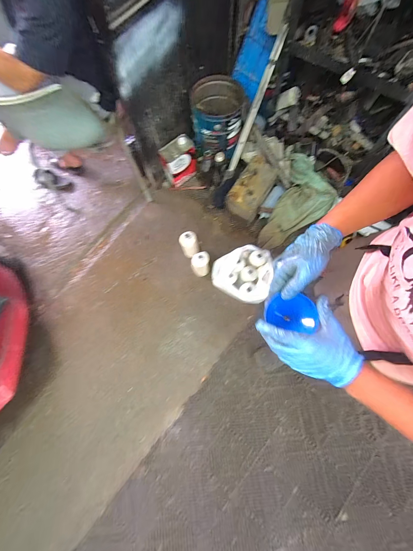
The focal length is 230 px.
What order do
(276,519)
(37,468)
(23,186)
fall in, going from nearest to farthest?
(276,519), (37,468), (23,186)

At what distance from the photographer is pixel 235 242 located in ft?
4.81

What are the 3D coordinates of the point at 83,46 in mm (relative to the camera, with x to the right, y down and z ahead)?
(-427, -792, 809)

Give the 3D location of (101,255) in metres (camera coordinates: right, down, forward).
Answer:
(-0.642, -0.120, 1.425)

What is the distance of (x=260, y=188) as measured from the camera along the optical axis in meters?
1.23

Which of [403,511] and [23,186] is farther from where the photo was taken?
[23,186]

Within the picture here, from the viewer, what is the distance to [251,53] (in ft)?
4.03

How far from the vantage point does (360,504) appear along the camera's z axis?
1.07 meters

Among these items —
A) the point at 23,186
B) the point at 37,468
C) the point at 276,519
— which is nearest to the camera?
the point at 276,519

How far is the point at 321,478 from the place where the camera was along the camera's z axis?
1.08 meters

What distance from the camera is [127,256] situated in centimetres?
140.8

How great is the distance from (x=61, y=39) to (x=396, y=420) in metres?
1.31

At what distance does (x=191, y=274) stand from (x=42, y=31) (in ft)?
3.63

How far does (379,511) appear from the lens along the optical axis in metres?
1.06

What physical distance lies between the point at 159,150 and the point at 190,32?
505 millimetres

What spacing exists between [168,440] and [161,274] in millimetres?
858

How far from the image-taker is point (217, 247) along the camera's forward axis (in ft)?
4.79

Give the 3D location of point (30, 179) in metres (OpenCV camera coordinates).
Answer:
(-1.193, -0.652, 1.584)

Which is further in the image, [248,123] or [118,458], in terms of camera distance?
[248,123]

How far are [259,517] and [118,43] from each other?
1.99 m

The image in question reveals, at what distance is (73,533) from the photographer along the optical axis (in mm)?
1062

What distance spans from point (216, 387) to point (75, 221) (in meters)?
1.31

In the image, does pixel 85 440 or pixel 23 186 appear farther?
pixel 23 186
